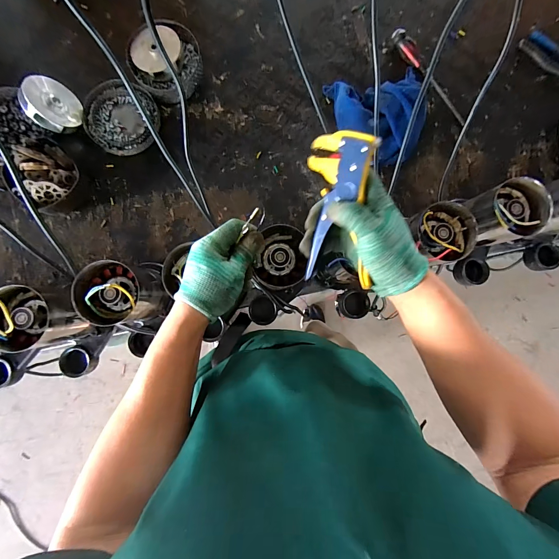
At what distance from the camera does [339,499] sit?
0.617 feet

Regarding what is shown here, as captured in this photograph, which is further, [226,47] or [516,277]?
[516,277]

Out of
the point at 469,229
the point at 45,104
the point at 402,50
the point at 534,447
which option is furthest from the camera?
the point at 402,50

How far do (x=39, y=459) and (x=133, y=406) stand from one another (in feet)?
4.926

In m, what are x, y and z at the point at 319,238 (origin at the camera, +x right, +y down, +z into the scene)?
(0.048, -0.049, 0.361)

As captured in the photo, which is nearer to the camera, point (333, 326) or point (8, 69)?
point (8, 69)

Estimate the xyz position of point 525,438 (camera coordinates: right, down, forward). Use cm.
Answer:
(24.4, 15.7, 29.9)

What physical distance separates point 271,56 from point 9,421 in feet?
5.655

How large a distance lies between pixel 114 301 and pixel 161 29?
1.695 ft

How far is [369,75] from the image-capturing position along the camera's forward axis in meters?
0.632

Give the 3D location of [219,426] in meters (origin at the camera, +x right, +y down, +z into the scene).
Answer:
(-0.058, 0.142, 0.292)

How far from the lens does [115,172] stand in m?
0.604

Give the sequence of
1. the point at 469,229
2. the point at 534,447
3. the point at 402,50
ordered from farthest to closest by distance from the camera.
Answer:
the point at 402,50 > the point at 469,229 > the point at 534,447

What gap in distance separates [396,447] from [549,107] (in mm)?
795

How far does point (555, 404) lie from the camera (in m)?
0.302

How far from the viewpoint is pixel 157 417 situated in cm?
32.5

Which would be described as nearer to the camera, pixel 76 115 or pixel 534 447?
pixel 534 447

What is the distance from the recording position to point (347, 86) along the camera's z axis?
596 mm

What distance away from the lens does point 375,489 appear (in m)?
0.198

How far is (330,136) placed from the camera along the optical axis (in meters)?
0.331

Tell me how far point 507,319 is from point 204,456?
1614 mm

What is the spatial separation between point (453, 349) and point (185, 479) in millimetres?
284

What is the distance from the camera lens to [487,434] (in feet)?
1.043
